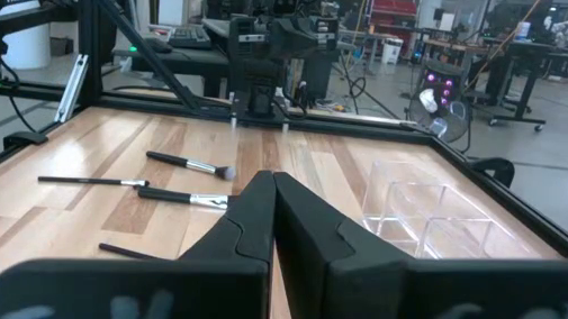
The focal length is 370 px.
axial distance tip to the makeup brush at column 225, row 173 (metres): 0.365
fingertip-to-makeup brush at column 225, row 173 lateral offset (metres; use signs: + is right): -0.028
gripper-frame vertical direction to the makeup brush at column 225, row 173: down
